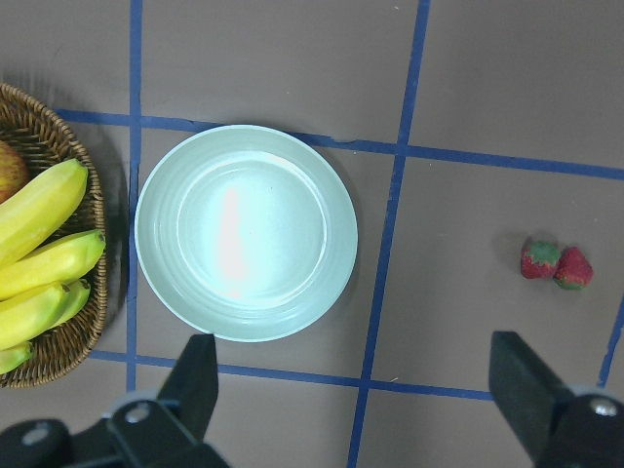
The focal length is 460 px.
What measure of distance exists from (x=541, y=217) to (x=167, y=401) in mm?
399

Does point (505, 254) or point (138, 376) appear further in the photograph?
point (138, 376)

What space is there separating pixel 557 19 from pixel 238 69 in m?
0.271

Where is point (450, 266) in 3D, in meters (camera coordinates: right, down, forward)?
(0.125, 0.033, 0.435)

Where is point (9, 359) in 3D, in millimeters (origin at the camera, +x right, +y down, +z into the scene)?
(-273, 112, 399)

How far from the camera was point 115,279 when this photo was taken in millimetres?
442

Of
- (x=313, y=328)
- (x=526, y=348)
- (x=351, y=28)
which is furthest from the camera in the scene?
(x=313, y=328)

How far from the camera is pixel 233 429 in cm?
48.4

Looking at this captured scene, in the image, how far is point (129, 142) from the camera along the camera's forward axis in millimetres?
410

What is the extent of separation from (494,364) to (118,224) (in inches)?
14.96

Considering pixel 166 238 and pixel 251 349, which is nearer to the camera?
pixel 166 238

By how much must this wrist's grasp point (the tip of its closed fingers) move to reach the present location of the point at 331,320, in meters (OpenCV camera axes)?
(0.001, 0.048, 0.291)

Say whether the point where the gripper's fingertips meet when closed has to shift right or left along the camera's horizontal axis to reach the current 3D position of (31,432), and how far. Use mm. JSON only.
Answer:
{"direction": "left", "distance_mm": 70}

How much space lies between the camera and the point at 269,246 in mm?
424

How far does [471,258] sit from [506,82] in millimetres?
160

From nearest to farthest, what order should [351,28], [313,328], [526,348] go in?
[526,348]
[351,28]
[313,328]

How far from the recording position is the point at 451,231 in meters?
0.426

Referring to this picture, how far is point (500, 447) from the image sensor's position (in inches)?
19.10

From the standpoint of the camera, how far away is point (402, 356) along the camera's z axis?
460mm

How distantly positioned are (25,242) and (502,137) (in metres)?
0.405

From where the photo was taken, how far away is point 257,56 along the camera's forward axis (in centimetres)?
39.0

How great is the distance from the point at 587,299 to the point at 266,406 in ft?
1.109

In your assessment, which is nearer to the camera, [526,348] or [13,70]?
[526,348]

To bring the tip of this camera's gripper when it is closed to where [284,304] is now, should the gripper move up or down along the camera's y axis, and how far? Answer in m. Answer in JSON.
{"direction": "down", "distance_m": 0.030}

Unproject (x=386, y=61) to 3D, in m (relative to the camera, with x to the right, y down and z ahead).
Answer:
(0.057, -0.146, 0.389)

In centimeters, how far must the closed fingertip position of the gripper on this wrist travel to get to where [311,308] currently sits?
26.9

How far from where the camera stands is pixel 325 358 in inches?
18.14
